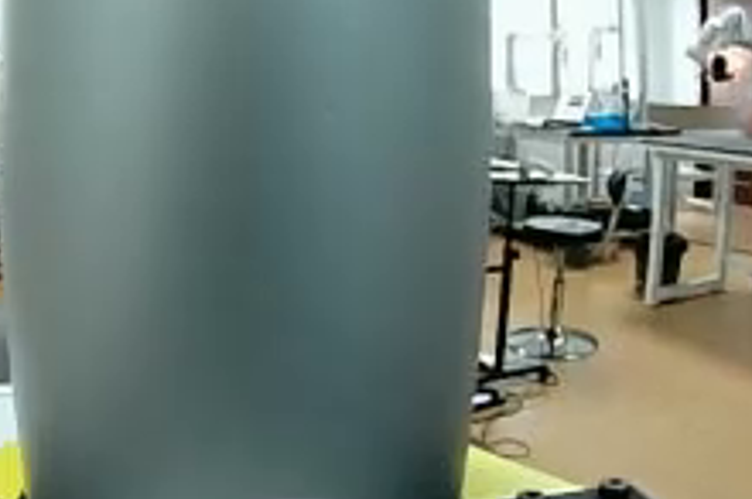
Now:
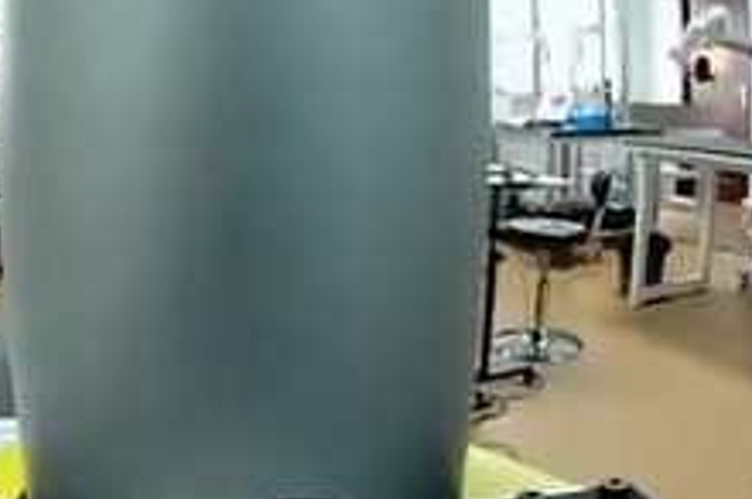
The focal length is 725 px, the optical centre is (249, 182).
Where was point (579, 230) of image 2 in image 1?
[596, 229]
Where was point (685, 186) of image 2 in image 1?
[703, 187]
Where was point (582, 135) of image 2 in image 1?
[600, 135]
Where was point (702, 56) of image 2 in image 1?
[719, 55]
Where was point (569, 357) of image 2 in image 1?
[583, 355]
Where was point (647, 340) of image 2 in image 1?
[662, 340]
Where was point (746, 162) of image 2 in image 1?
out of view
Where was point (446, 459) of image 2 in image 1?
on the gripper
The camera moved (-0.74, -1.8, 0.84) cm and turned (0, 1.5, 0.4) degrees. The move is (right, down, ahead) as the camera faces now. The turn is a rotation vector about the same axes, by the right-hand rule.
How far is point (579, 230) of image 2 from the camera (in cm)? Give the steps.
In image 1: (596, 229)
Lens distortion: too large to triangulate
Depth ≈ 246.9 cm
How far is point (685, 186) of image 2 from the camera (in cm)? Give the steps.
In image 1: (703, 187)
Lens distortion: too large to triangulate
Depth ≈ 504.8 cm
